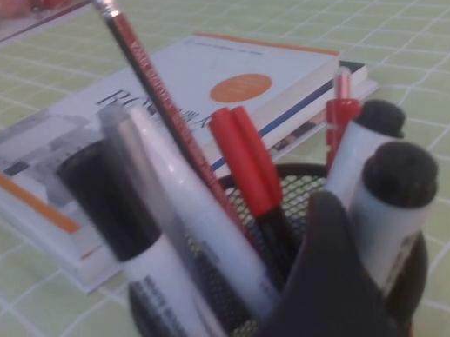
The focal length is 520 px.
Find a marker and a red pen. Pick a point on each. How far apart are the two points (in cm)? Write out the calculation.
Marker: at (175, 304), depth ~ 14.6 cm
Red pen: at (343, 109), depth ~ 17.9 cm
Difference across the image ~ 7.7 cm
Depth difference = 17.9 - 14.6 = 3.3 cm
Distance = sqrt(difference across the image**2 + depth difference**2) = sqrt(7.7**2 + 3.3**2) = 8.4 cm
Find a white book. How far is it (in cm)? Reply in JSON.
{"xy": [211, 72], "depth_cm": 46.2}
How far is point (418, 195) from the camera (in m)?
0.10
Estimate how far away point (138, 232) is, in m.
0.14
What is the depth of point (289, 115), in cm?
40.5
